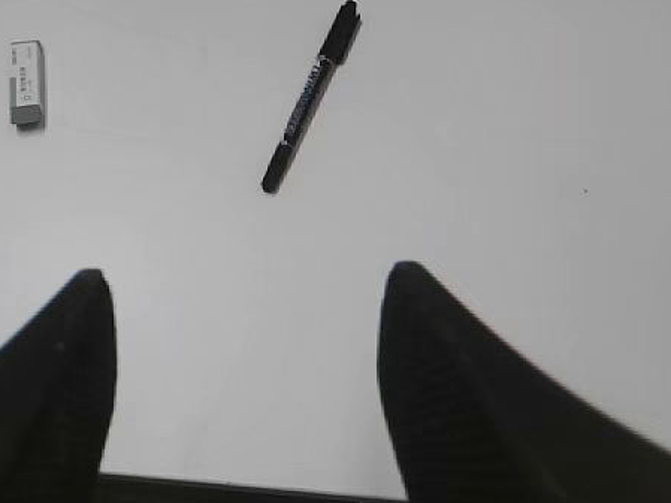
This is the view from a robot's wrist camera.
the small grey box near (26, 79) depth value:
40.2 centimetres
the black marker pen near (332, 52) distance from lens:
41.4 centimetres
